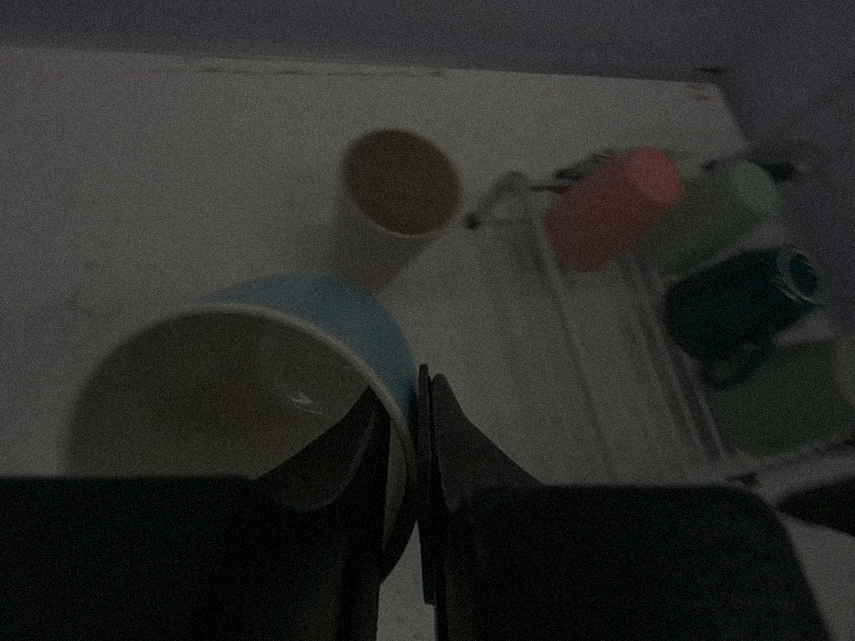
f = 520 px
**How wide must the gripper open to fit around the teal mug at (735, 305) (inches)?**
3 inches

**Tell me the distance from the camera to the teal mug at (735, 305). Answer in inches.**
17 inches

